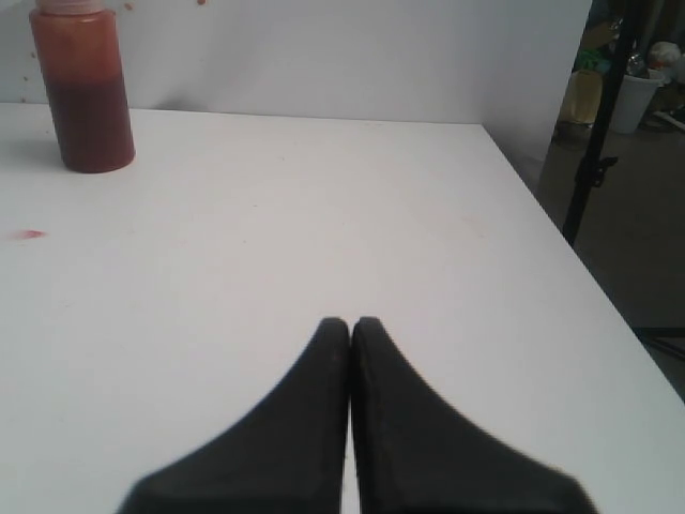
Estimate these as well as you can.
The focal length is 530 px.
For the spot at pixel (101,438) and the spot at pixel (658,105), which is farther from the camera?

The spot at pixel (658,105)

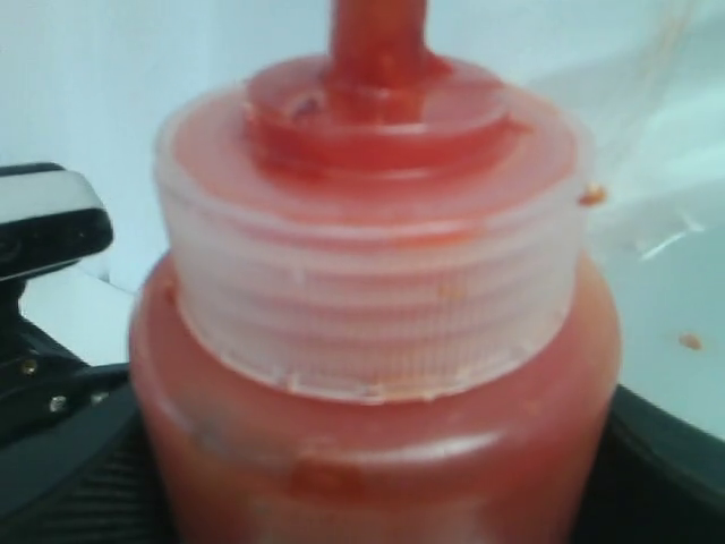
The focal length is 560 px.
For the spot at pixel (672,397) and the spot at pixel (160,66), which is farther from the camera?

The spot at pixel (160,66)

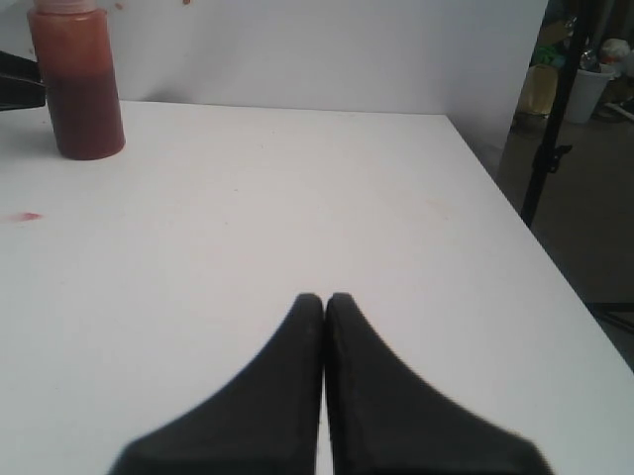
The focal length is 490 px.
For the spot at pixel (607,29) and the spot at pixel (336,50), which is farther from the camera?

The spot at pixel (607,29)

